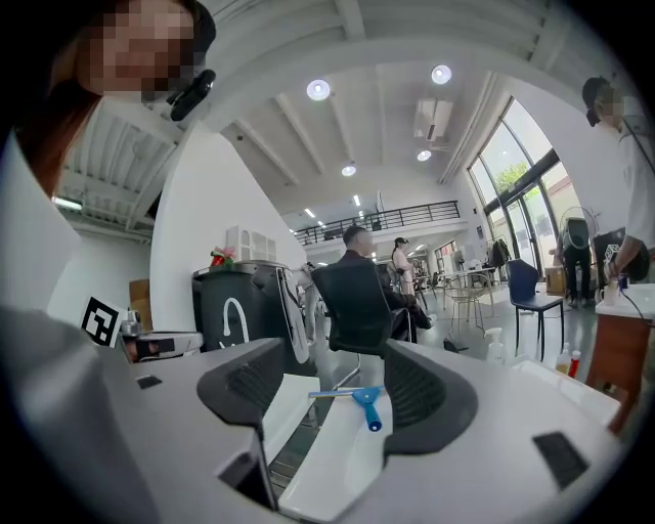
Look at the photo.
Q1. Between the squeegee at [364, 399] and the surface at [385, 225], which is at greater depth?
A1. surface at [385, 225]

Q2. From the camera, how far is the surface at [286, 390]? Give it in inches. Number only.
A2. 17.9

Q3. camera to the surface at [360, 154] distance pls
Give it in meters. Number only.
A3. 5.567

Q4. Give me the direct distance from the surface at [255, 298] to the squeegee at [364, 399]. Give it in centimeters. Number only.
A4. 78.0

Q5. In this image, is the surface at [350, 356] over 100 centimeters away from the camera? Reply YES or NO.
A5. YES

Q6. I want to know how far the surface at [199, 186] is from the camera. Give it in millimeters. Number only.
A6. 1560

